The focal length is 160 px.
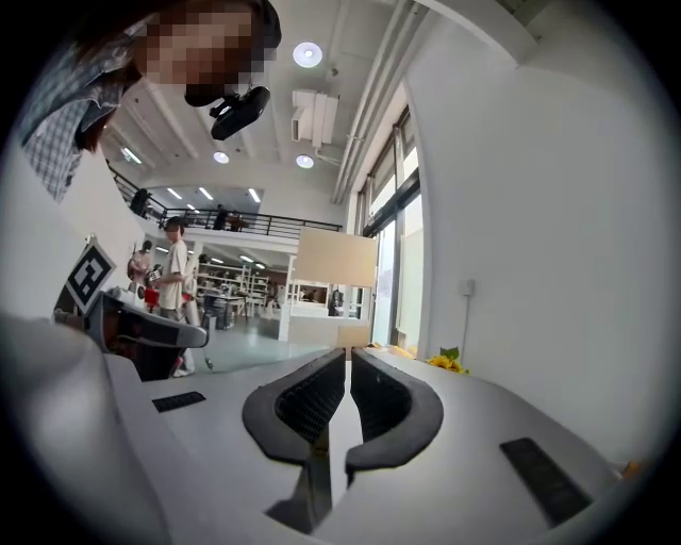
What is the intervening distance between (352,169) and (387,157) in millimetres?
1328

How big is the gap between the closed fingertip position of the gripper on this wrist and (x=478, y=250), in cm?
90.4

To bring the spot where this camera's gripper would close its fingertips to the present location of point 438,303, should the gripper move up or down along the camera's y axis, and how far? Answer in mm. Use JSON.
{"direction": "down", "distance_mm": 161}

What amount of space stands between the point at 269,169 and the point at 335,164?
2.242 m

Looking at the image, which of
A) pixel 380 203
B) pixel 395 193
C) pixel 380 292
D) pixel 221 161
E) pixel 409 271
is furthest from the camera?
pixel 221 161

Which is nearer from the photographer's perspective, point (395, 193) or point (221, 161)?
point (395, 193)

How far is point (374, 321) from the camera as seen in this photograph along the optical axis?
8.701ft

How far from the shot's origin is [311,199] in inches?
192.11

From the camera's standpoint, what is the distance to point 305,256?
1.801m

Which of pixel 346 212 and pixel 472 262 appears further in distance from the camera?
pixel 346 212

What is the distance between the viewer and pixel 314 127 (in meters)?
3.171

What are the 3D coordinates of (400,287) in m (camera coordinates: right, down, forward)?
(0.693, 0.230, 2.016)

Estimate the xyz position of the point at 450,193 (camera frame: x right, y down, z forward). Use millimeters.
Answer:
(679, -506, 889)

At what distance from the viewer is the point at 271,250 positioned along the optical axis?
431.2 cm

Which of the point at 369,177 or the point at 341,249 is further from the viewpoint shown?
the point at 369,177

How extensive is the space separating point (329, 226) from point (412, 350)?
14.009ft

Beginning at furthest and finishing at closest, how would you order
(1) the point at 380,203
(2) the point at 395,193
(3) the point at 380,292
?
(1) the point at 380,203 → (3) the point at 380,292 → (2) the point at 395,193

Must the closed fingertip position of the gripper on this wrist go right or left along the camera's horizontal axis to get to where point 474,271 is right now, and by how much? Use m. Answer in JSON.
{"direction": "right", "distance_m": 0.662}

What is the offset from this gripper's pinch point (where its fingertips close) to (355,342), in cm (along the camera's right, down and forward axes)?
(11.4, 82.9, 175.7)

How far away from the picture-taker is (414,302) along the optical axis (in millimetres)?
1719

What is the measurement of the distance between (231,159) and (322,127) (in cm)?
351.8

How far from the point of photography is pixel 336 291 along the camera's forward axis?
3958 millimetres

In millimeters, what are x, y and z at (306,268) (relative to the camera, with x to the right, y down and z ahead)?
(-458, -17, 1797)

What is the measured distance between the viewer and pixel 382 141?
2858 mm

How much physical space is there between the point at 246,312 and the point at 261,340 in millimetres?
1652

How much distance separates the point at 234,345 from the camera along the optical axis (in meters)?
2.394

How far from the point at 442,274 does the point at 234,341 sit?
3.485 metres
